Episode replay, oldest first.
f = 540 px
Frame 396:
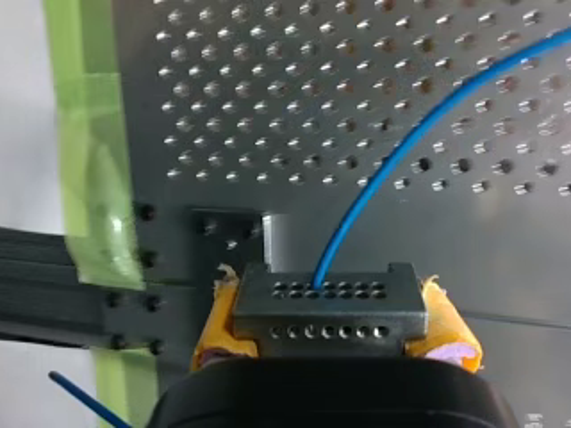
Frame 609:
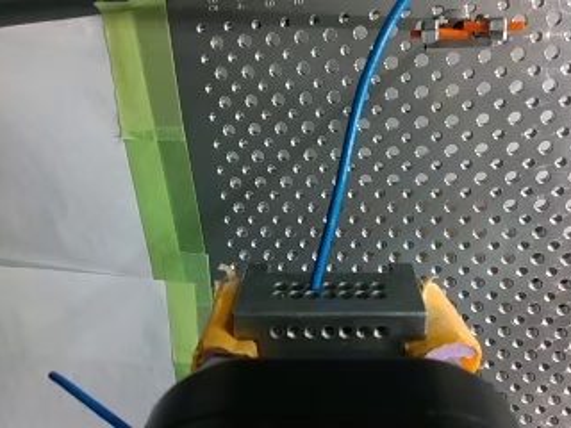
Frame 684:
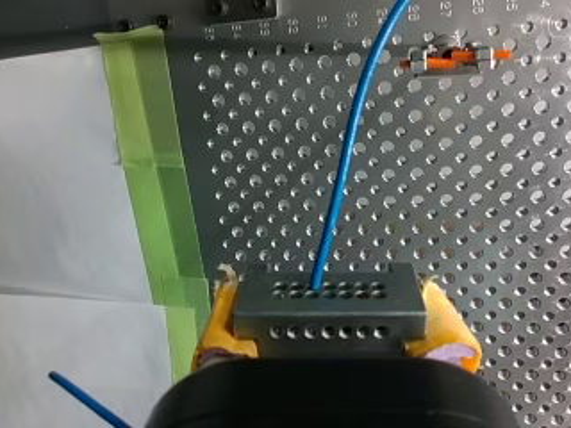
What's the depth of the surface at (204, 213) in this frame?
42.5 cm
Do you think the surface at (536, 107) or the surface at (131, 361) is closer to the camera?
the surface at (536, 107)
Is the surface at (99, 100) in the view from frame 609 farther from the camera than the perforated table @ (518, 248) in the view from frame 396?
yep
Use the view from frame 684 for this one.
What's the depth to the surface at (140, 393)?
50.0 cm
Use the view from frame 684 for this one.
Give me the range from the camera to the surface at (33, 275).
48.9 cm
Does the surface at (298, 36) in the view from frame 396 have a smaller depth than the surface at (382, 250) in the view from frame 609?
yep
